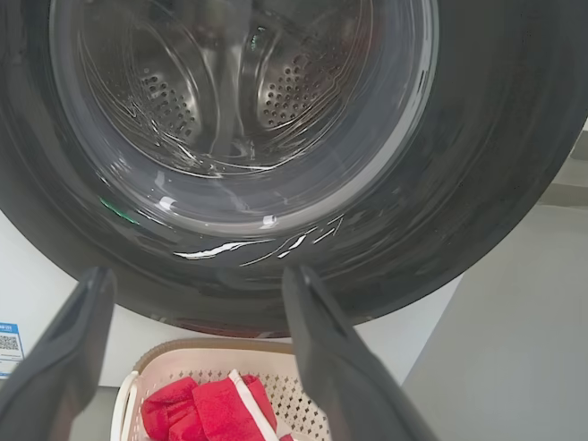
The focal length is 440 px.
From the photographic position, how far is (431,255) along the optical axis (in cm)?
42.0

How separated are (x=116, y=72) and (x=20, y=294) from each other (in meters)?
0.29

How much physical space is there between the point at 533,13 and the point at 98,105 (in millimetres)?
364

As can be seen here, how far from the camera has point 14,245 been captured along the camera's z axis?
43.4 cm

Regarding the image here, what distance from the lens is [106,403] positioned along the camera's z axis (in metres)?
0.56

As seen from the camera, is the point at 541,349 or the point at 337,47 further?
the point at 541,349

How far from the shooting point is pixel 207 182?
474 millimetres

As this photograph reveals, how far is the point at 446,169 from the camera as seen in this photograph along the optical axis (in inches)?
16.41

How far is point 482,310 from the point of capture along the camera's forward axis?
39.06 inches

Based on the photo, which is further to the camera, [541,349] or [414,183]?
[541,349]

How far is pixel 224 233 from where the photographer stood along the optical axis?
1.456ft

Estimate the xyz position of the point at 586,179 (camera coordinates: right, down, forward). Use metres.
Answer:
(0.938, -0.131, 1.628)

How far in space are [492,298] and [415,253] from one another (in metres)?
0.70

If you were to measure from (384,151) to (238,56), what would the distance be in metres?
0.17

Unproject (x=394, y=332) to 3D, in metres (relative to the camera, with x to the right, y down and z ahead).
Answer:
(0.126, 0.145, 0.593)

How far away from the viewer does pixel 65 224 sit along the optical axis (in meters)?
0.39

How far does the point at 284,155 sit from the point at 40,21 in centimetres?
26.2

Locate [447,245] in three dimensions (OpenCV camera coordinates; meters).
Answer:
(0.130, 0.023, 0.414)

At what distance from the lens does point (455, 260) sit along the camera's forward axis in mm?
413

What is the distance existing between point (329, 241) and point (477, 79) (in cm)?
18.3
